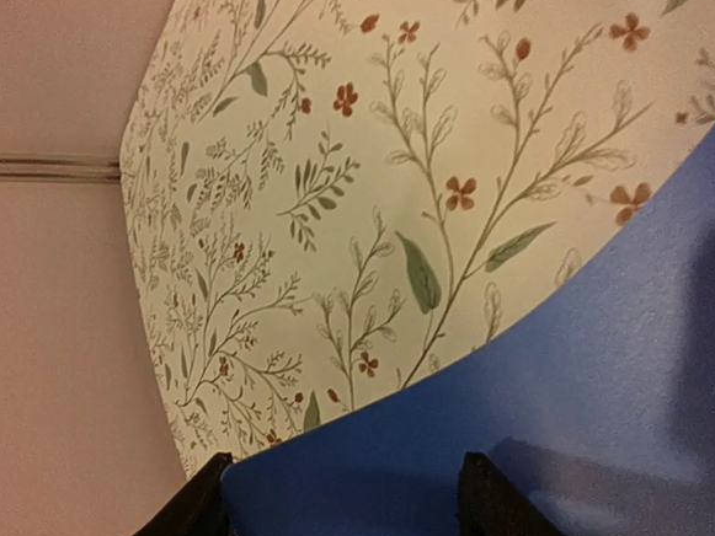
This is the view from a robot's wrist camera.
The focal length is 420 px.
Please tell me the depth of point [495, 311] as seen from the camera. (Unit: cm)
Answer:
14
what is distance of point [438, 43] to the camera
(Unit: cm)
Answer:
15
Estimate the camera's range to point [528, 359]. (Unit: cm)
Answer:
12
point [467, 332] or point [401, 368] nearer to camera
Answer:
point [467, 332]
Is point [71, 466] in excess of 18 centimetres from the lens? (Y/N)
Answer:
Y
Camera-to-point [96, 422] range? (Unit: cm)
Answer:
40
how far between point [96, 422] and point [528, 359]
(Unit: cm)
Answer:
48
